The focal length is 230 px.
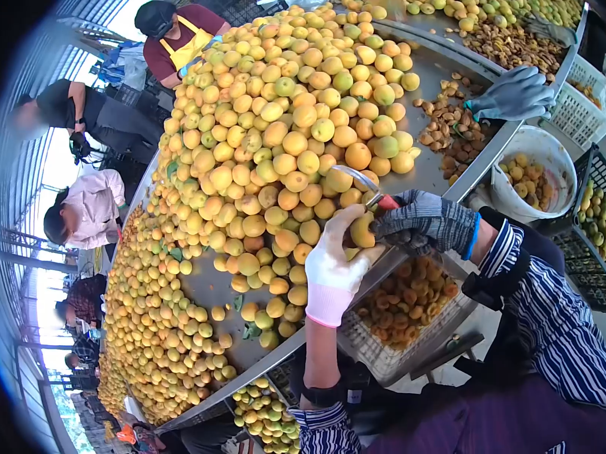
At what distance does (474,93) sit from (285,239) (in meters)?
0.531

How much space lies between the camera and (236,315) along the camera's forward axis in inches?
22.52

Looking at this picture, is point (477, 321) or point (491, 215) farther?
point (477, 321)

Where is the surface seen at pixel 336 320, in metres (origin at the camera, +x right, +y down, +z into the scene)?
(0.040, 0.118, 0.276)

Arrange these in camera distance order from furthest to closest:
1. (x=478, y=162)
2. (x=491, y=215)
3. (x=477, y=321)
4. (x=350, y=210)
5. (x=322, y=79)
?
(x=477, y=321) > (x=491, y=215) > (x=322, y=79) > (x=478, y=162) > (x=350, y=210)

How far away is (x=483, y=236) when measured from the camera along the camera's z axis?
207 mm

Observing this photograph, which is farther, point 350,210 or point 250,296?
point 250,296

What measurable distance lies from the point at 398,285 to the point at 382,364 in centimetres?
25.5

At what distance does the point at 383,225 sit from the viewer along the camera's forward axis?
257mm

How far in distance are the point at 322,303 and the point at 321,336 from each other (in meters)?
0.050

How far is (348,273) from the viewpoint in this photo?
0.271 meters

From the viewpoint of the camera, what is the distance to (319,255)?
26.9 centimetres

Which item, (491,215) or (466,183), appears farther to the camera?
(491,215)

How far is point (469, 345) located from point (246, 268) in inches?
29.06

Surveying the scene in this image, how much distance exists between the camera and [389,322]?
658 mm

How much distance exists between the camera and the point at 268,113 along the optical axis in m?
0.429

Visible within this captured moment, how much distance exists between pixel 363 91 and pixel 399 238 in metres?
0.346

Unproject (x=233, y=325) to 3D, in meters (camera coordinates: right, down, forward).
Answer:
(-0.196, 0.263, 0.573)

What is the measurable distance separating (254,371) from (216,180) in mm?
436

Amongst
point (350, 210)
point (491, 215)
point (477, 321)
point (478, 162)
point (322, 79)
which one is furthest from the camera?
point (477, 321)

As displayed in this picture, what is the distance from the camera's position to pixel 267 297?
0.526 metres

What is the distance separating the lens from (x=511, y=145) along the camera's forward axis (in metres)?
0.469

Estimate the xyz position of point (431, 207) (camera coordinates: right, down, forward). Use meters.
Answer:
(0.142, -0.022, 0.229)
